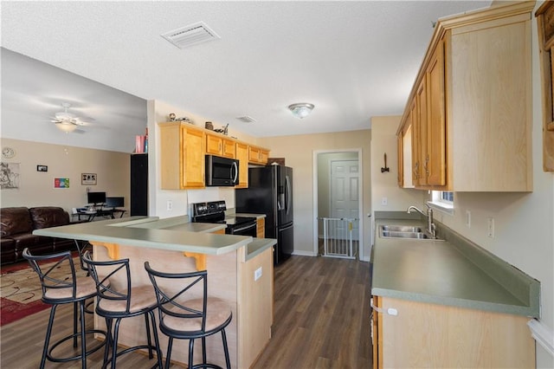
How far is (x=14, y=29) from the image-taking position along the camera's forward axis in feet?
5.35

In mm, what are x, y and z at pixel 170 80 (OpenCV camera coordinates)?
(-1032, -1015, 2498)

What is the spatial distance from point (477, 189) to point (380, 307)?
2.43 ft

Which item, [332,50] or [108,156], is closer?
[332,50]

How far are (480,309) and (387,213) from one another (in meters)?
2.79

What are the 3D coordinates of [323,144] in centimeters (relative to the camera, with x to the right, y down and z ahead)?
(92, -80, 512)

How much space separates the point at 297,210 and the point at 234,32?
397 centimetres

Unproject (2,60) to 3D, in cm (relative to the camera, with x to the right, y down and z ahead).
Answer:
(-279, -126, 261)

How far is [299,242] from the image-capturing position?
5.29 meters

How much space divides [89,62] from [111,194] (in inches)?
250

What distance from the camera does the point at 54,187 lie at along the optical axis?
6.05 meters

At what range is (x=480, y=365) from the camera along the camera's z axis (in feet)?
3.88

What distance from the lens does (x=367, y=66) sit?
2229 millimetres

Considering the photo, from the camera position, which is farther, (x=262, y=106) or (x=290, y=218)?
(x=290, y=218)

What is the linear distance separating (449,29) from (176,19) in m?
1.50

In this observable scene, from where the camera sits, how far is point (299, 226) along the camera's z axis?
527cm

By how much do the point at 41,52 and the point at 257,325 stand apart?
8.82 feet

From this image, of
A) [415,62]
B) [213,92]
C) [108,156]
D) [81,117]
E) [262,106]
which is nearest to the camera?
[415,62]

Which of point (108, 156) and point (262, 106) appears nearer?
point (262, 106)

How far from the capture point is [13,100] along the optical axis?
3.98 meters

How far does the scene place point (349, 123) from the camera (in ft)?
14.2

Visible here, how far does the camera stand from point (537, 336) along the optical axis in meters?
1.05

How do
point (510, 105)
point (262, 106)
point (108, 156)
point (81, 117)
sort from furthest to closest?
point (108, 156), point (81, 117), point (262, 106), point (510, 105)
